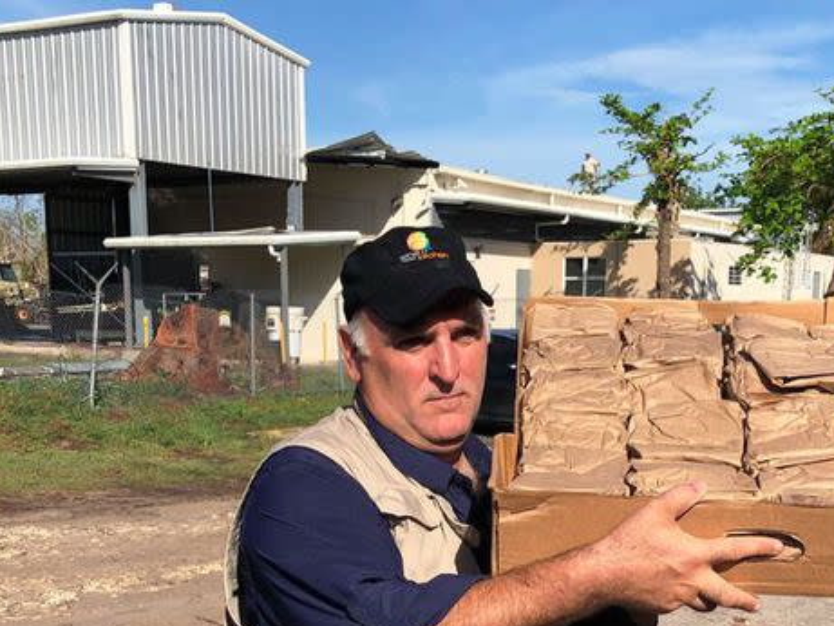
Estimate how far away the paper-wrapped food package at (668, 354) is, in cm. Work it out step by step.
Opposite edges: (625, 348), (723, 359)
Real size ~ 23.4 cm
Size in the image = sqrt((723 - 625)**2 + (359 - 348)**2) = 99 px
Focal length ~ 990 px
Depth = focal length * real size / size in the image = 990 * 23.4 / 99 = 234.0 cm
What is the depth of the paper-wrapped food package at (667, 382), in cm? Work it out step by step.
Opposite edges: (633, 394), (718, 382)
Real size ~ 19.4 cm
Size in the image = sqrt((718 - 633)**2 + (394 - 382)**2) = 86 px
Depth = focal length * real size / size in the image = 990 * 19.4 / 86 = 223.3 cm
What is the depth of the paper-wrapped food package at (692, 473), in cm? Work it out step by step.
Opposite edges: (626, 476), (755, 483)
Real size ~ 25.3 cm
Size in the image = sqrt((755 - 626)**2 + (483 - 476)**2) = 129 px
Depth = focal length * real size / size in the image = 990 * 25.3 / 129 = 194.2 cm
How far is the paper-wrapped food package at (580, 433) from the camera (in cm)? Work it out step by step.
Opposite edges: (521, 429), (626, 432)
Real size ~ 22.3 cm
Size in the image = sqrt((626 - 521)**2 + (432 - 429)**2) = 105 px
Depth = focal length * real size / size in the image = 990 * 22.3 / 105 = 210.3 cm
